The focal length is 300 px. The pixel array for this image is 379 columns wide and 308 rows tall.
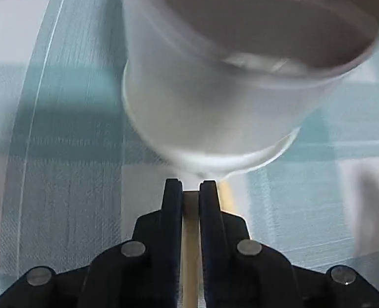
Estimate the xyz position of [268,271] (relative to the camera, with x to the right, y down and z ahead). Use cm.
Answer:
(2.0, 3.0, 7.1)

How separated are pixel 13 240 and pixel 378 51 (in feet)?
1.140

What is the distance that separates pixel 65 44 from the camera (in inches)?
7.78

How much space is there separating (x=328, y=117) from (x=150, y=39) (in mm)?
167

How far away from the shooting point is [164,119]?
0.141 m

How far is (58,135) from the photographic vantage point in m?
0.174

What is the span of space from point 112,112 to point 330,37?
0.136m

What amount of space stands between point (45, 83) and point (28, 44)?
4.0cm

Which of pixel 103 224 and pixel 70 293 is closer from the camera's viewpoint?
pixel 70 293

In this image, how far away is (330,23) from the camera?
93 millimetres

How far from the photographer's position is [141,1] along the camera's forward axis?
0.082 m

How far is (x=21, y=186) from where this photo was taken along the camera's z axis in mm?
158

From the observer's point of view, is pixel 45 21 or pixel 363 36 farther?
pixel 45 21

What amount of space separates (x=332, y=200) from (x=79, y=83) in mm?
188

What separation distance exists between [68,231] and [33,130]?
0.066 meters

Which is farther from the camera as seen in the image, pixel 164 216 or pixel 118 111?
pixel 118 111

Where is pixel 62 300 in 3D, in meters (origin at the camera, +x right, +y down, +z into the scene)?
(-0.033, 0.040, 0.069)

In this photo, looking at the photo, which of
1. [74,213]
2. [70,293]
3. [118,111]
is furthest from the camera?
[118,111]

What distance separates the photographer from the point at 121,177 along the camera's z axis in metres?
0.173

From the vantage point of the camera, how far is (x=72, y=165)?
0.555ft

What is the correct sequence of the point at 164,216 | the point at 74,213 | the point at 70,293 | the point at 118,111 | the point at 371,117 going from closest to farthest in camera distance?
the point at 70,293
the point at 164,216
the point at 74,213
the point at 118,111
the point at 371,117

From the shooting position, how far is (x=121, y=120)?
185 millimetres

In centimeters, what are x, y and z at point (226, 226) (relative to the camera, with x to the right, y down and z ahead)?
(1.2, 2.3, 9.5)
